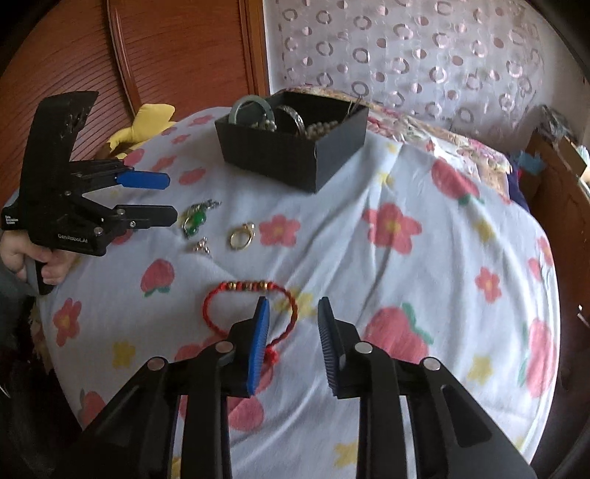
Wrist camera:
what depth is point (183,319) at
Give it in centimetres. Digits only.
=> 14.1
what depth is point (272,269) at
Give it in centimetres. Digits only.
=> 16.3
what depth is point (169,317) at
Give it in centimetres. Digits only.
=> 14.2
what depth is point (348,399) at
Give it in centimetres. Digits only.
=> 10.8
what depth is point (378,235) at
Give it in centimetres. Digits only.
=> 17.7
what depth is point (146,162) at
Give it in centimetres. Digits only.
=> 28.1
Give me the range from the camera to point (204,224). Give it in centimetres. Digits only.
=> 19.3
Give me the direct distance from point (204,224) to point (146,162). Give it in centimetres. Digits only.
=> 20.7
